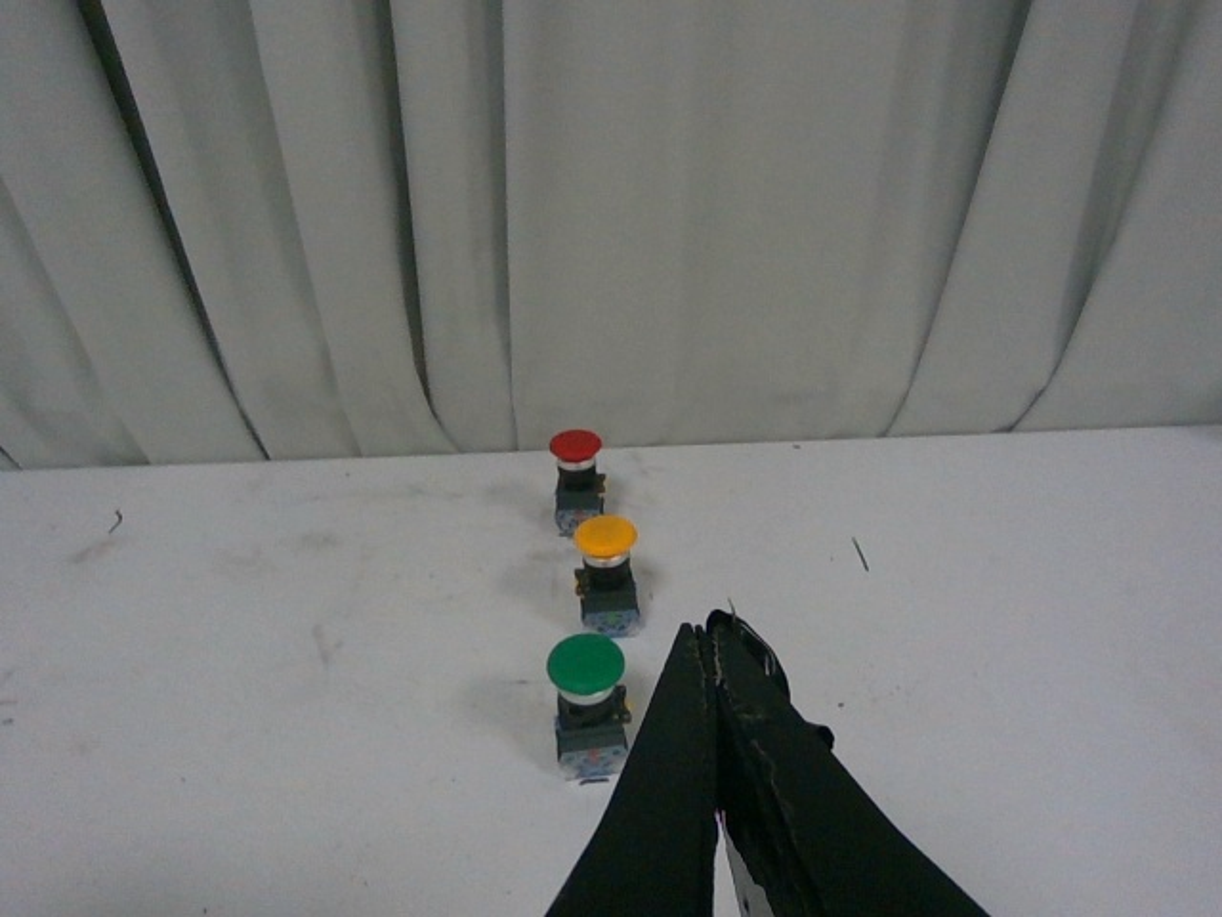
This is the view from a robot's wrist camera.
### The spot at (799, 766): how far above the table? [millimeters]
292 mm

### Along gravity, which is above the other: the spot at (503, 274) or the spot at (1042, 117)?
the spot at (1042, 117)

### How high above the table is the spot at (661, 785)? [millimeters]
293 mm

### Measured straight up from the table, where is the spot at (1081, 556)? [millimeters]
0 mm

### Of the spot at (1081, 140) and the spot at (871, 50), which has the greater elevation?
the spot at (871, 50)

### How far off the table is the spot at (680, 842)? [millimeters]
296 mm

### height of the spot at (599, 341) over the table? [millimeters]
115 mm

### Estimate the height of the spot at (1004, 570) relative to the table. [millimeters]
0 mm

